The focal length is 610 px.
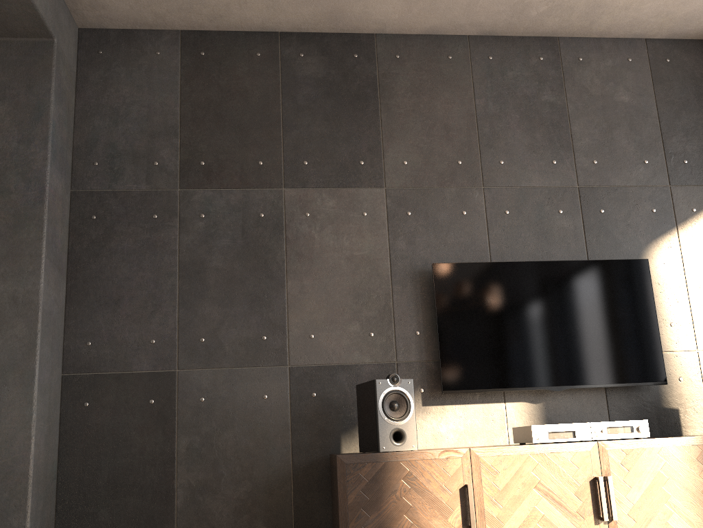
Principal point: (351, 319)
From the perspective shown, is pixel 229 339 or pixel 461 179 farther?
pixel 461 179

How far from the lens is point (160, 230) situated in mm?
3339

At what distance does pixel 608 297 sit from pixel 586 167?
2.73 feet

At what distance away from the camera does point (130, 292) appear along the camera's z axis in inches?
128

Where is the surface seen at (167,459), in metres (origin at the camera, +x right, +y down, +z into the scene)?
(-0.94, 0.71, 3.09)

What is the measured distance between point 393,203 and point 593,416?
1.64m

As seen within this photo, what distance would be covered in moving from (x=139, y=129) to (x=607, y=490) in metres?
3.09

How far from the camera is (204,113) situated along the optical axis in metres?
3.51

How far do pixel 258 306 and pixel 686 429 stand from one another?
8.12 feet

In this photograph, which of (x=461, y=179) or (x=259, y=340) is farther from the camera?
(x=461, y=179)

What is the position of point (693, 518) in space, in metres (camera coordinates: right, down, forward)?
(1.55, 0.90, 2.75)

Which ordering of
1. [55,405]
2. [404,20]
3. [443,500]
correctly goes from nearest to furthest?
[443,500]
[55,405]
[404,20]

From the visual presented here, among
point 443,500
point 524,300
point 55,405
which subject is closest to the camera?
point 443,500

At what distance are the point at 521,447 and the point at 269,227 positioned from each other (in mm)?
1772

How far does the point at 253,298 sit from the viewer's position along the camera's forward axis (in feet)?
10.9

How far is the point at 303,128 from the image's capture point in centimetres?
355

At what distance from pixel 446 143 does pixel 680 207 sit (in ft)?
4.82

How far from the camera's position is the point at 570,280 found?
3.41 metres

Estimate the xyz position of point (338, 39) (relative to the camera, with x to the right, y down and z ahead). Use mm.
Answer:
(-77, -1701, 3688)

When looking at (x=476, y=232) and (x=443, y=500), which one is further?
(x=476, y=232)

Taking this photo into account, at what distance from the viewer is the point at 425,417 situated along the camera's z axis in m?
3.26

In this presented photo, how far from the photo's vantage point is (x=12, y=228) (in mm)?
2969

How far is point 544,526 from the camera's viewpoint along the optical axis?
268 centimetres
